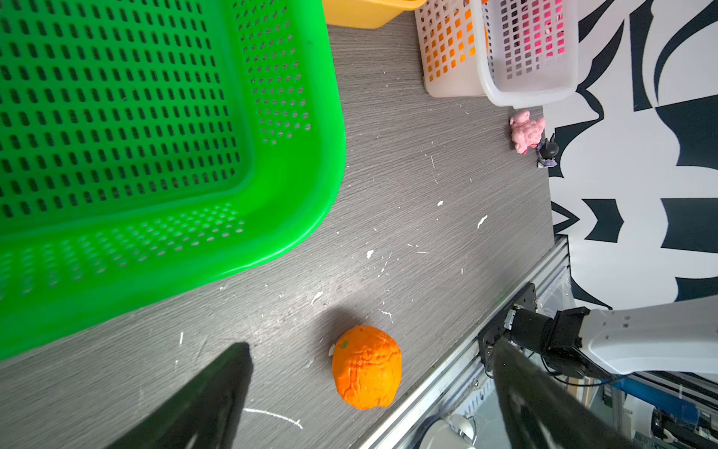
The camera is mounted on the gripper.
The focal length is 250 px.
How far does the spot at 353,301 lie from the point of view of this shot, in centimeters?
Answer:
About 28.5cm.
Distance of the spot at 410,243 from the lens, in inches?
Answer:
About 13.1in.
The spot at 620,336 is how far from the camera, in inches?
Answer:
About 12.5in.
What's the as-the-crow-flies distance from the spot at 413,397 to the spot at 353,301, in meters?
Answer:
About 0.173m.
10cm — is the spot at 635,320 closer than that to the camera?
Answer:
No.
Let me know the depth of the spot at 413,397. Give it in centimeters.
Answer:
About 34.4cm.
